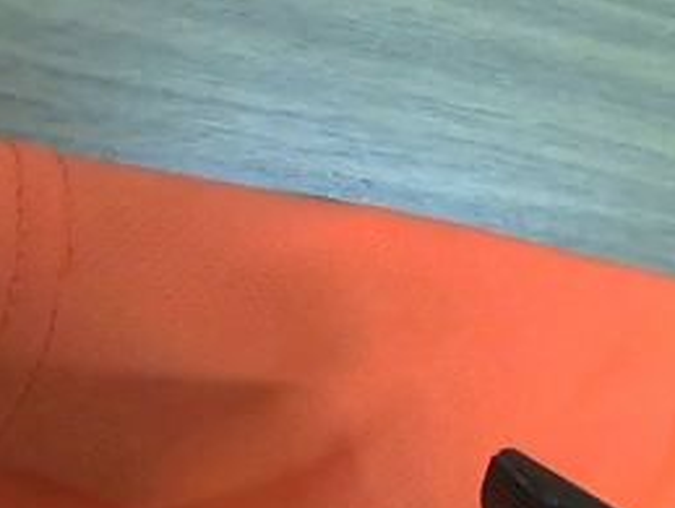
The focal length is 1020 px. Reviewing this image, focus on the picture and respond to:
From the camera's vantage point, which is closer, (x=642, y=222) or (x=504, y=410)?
(x=504, y=410)

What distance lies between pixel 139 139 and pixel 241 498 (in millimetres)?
62

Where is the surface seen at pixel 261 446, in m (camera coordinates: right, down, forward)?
(-0.013, 0.032, 0.167)

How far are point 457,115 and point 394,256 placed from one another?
32mm

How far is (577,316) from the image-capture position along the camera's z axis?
0.194m

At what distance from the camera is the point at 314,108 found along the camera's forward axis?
177mm

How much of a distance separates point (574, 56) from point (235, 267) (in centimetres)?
8.2

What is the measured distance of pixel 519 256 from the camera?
0.614 ft

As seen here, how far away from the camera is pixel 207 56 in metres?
0.167

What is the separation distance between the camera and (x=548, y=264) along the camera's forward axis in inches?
7.48

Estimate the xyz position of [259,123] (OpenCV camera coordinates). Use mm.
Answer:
(-13, -22, 173)

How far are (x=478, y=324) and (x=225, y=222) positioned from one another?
52mm

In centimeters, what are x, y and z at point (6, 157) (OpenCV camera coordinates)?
(-4.7, -1.4, 14.2)

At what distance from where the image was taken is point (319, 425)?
0.170 metres

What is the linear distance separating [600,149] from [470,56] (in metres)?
0.035

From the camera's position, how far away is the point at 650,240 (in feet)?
0.701

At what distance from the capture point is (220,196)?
0.522 ft

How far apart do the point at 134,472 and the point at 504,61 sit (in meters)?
0.099

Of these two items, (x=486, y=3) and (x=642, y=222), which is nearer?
(x=486, y=3)

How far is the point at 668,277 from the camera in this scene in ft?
0.674
